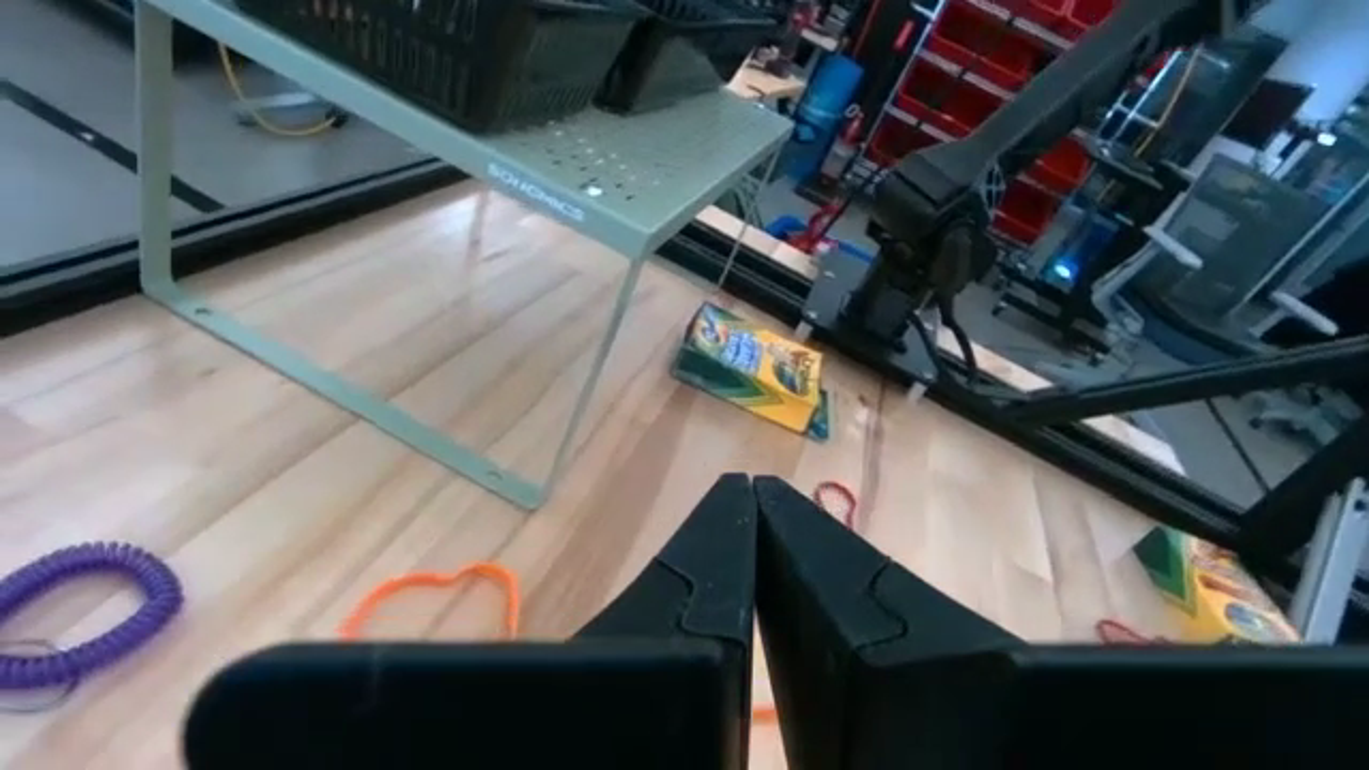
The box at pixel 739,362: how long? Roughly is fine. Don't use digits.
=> One hundred three millimetres
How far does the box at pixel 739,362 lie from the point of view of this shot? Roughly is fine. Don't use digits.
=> Four hundred sixty-seven millimetres
